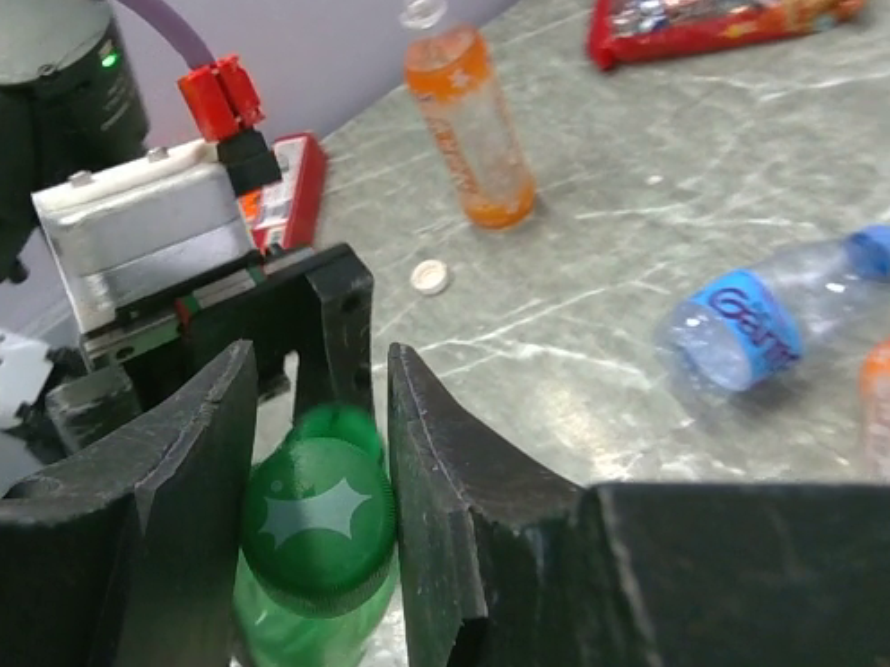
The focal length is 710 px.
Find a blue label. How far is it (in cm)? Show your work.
Location: (736, 294)
Edge pixels: (720, 278), (784, 368)
Size in the image = sqrt((784 - 720)^2 + (368 - 278)^2) = 110 px
Real size ≈ 6.3 cm
Distance = focal length * real size / size in the image = 710 * 6.3 / 110 = 40.7 cm
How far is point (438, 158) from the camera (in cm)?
71.6
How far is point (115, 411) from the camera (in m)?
0.196
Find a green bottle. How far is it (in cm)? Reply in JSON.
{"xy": [318, 531], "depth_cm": 11.6}
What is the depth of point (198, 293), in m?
0.219
